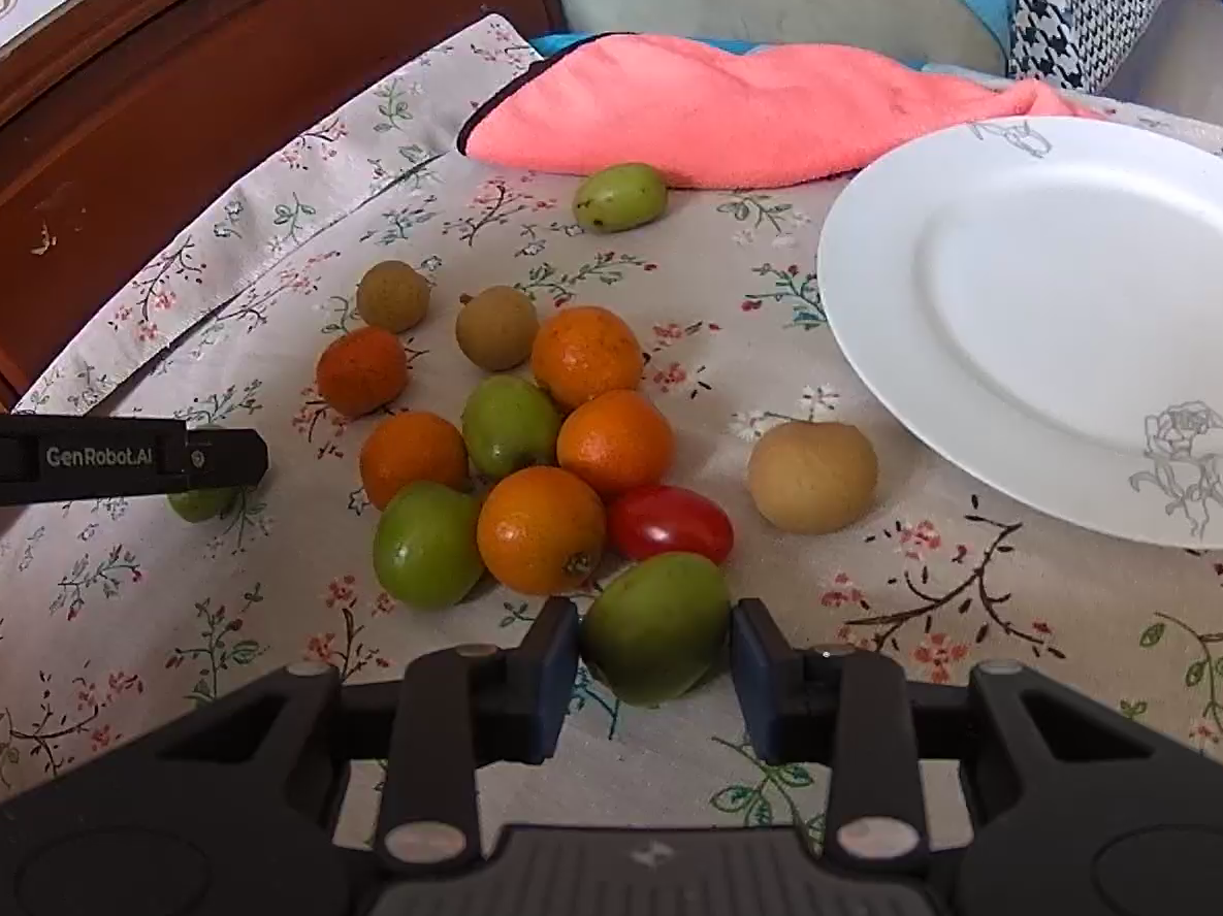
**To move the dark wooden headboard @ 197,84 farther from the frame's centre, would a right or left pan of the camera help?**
right

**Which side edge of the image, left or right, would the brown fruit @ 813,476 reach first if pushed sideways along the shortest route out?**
right

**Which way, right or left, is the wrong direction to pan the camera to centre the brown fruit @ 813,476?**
left

